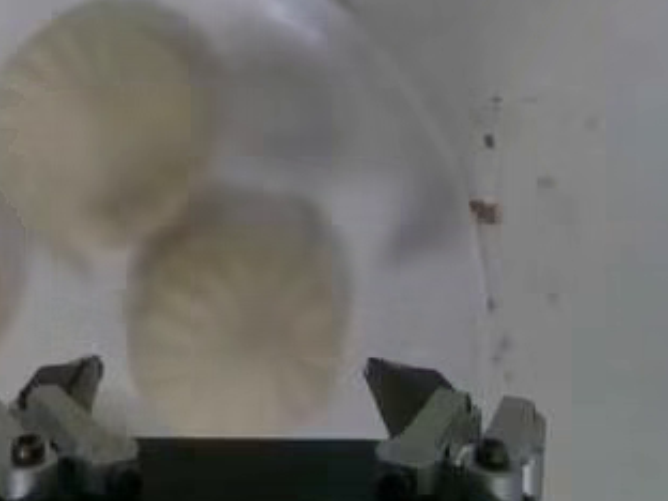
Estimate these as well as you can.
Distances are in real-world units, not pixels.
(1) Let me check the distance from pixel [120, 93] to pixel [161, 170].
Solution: 3.2 centimeters.
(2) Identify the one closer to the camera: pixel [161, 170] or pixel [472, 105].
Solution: Pixel [161, 170].
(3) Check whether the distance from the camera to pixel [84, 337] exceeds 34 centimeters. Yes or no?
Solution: No.
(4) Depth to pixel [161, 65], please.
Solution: 24.4 centimeters.
